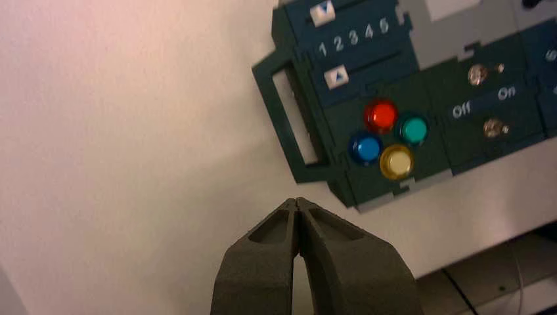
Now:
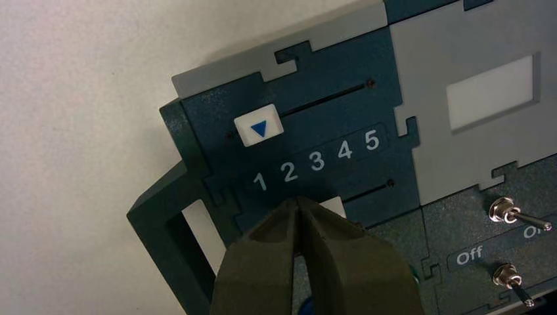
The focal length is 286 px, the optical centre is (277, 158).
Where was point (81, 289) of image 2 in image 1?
[191, 178]
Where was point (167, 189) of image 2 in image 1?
[273, 52]
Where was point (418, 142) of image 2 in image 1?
[412, 27]
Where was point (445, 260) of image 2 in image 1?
[444, 113]
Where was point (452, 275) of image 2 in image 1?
[451, 126]
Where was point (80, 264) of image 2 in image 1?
[193, 158]
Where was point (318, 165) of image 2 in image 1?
[355, 40]
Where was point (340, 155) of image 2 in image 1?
[366, 34]
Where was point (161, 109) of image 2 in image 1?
[273, 8]
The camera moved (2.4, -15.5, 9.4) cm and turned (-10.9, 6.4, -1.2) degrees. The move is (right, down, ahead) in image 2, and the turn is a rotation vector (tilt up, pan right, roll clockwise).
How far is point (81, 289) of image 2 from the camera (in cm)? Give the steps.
Match in image 1: (191, 178)
Lens distortion: small
Corrected for the turn = (191, 178) rotated by (10.9, -6.4, 1.2) degrees = (154, 121)
Shift in y = 121 - 289 = -168 px
Pixels from centre = 121 - 158 = -37 px
Depth = (focal length * move down - pixels from centre * move ahead) / shift = (286 * (-15.5) - (-37) * 9.4) / (-168) = (-4433 - (-347.8)) / (-168) = -4085.2 / (-168) = 24.3 cm
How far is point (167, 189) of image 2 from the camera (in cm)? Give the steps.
Match in image 1: (273, 52)
Lens distortion: small
Corrected for the turn = (273, 52) rotated by (10.9, -6.4, 1.2) degrees = (242, -17)
Shift in y = -17 - 189 = -206 px
Pixels from centre = -17 - 158 = -175 px
Depth = (focal length * move down - pixels from centre * move ahead) / shift = (286 * (-15.5) - (-175) * 9.4) / (-206) = (-4433 - (-1645)) / (-206) = -2788 / (-206) = 13.5 cm
